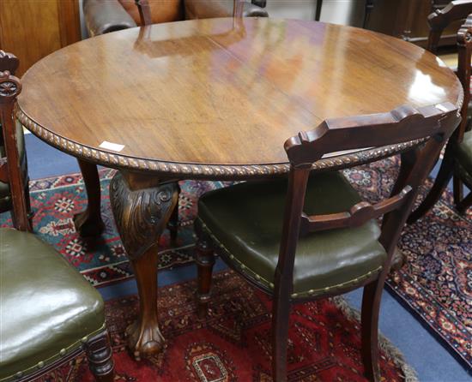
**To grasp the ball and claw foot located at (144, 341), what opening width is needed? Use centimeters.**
Somewhere near 10.9 centimeters.

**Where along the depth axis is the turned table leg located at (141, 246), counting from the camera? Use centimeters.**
The depth is 218.6 centimeters.

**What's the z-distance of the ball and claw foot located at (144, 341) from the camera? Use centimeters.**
237.1 centimeters from the camera.

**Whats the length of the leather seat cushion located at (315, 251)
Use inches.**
Around 20.8 inches, longest side.

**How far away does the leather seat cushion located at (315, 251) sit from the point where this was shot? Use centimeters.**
It's roughly 211.4 centimeters from the lens.

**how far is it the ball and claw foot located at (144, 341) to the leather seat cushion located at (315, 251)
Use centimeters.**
That's roughly 62.0 centimeters.

